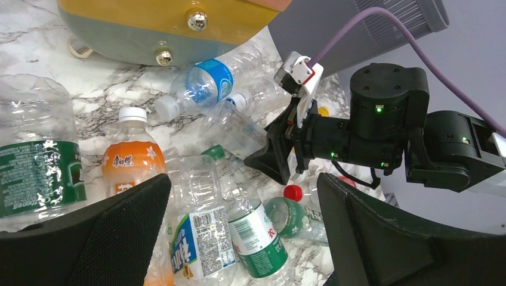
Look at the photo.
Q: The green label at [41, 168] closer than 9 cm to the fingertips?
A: no
